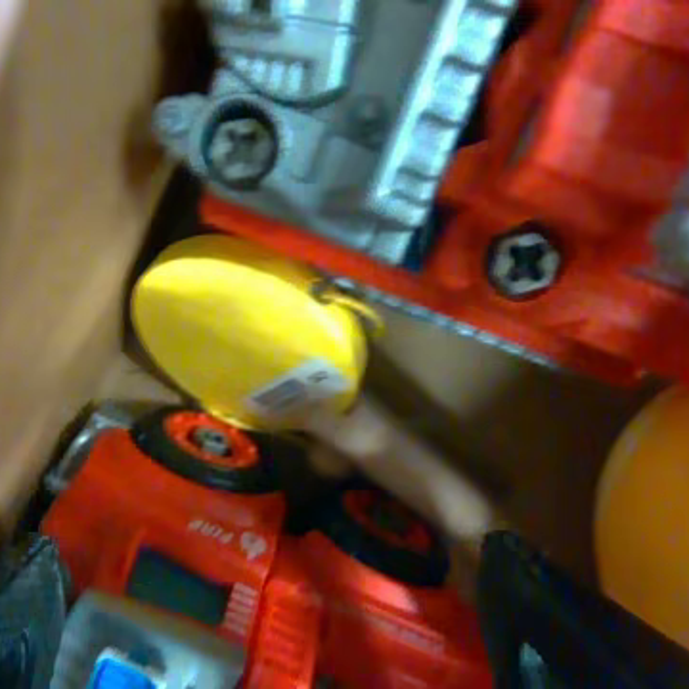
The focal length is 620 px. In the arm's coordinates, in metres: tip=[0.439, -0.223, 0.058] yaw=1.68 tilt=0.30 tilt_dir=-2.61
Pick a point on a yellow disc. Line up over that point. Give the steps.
Yellow disc: pixel (255, 341)
Going straight down, the gripper lands at: (298, 454)
Gap right in the image: about -0.008 m
Gap up in the image: about 0.029 m
Image right, in the arm's axes = (cos(yaw), sin(yaw)) = (cos(1.68), sin(1.68)) = (-0.109, 0.994)
Image up, in the arm's axes = (-sin(yaw), cos(yaw)) = (-0.994, -0.109)
Move = gap right * image right + gap up * image up = -0.008 * (-0.109, 0.994) + 0.029 * (-0.994, -0.109) = (-0.028, -0.011) m
New position = tip + move = (0.439, -0.223) + (-0.028, -0.011) = (0.411, -0.234) m
Distance to move = sqrt((-0.028)^2 + (-0.011)^2) = 0.030 m
Lined up before moving (within 0.02 m)? 0.030 >= 0.02, so no
